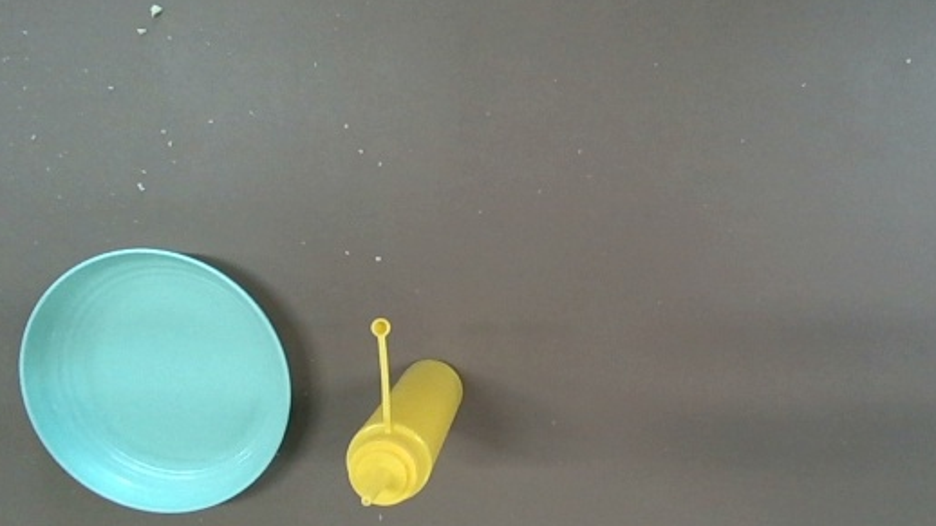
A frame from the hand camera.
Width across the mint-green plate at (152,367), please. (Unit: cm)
~19.8 cm
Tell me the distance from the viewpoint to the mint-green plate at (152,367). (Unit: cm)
~52.2 cm
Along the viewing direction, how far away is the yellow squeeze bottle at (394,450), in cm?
~37.4 cm
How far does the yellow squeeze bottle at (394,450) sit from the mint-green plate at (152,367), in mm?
~261 mm
